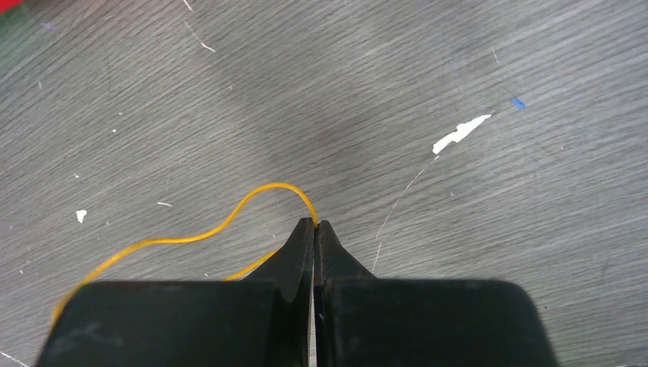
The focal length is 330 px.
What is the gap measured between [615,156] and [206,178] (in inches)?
7.94

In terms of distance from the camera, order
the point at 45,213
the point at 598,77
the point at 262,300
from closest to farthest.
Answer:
the point at 262,300, the point at 598,77, the point at 45,213

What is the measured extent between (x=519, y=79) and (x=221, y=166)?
0.152m

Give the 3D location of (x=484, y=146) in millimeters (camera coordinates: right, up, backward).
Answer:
(77, 19, -155)

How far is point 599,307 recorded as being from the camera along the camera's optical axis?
16.8 centimetres

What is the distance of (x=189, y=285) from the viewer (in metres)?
0.034

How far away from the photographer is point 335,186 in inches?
6.91

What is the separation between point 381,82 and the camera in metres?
0.155

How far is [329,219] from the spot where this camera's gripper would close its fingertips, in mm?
34

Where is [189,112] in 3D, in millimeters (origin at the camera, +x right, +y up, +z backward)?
(-71, 41, -179)

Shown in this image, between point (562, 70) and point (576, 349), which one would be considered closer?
point (562, 70)

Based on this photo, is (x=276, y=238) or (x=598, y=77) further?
(x=276, y=238)

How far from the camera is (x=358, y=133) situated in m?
0.165

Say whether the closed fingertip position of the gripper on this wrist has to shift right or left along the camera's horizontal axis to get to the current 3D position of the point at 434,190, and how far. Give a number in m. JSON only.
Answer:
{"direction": "right", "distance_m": 0.061}

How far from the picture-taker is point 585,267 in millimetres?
163

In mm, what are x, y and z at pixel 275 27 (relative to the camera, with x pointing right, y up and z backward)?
(-21, 76, -157)

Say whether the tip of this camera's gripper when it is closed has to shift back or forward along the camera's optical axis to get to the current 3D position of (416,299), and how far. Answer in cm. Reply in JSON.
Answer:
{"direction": "back", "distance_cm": 11.6}

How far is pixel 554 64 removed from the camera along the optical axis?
14.0 centimetres

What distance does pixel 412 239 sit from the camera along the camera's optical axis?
0.176 m

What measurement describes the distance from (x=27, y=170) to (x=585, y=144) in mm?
317

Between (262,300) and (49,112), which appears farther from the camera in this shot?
(49,112)

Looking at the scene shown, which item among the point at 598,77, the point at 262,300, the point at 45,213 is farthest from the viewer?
the point at 45,213

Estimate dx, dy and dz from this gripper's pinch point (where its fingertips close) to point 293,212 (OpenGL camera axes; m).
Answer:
(-0.012, 0.004, -0.036)

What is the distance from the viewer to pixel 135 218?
0.208 m

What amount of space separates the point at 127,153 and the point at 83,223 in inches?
2.61

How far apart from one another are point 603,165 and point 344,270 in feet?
0.457

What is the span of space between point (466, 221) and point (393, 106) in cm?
6.9
